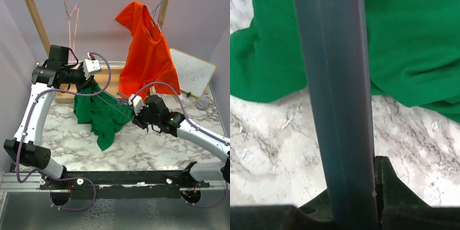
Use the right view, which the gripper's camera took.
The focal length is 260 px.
[request] Checking: how far is the t-shirt at pixel (427, 36) from my camera right now? Roughly is fine. Answer in a sentence.
[reply] The distance from the camera to the t-shirt at pixel (427, 36) is 0.23 meters.
[request] Okay, how far behind point (428, 220) does point (405, 81) sit? Roughly is fine. Answer in a sentence.
[reply] From the camera, point (405, 81) is more distant than point (428, 220) by 0.21 meters.
[request] distance camera point (441, 126)
Roughly is fine. Answer in a sentence.
[reply] Measured from the camera, point (441, 126) is 0.27 meters away.
